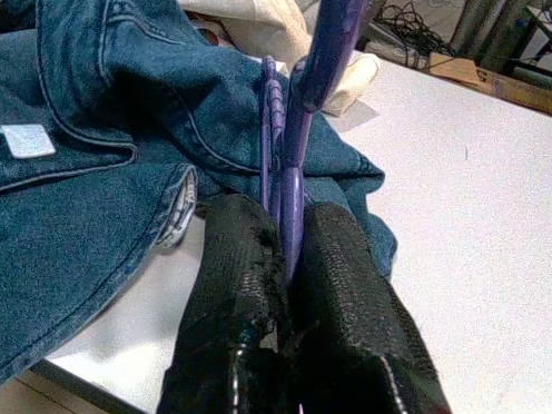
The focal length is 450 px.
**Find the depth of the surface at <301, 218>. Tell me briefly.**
The camera sees the surface at <301, 218> at a depth of 8.0 cm.

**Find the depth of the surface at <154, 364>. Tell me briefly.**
The camera sees the surface at <154, 364> at a depth of 21.2 cm.

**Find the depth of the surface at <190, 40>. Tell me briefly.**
The camera sees the surface at <190, 40> at a depth of 26.7 cm.

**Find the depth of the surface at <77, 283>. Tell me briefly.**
The camera sees the surface at <77, 283> at a depth of 21.6 cm.

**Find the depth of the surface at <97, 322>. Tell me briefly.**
The camera sees the surface at <97, 322> at a depth of 22.3 cm.

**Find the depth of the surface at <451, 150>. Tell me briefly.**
The camera sees the surface at <451, 150> at a depth of 49.8 cm.

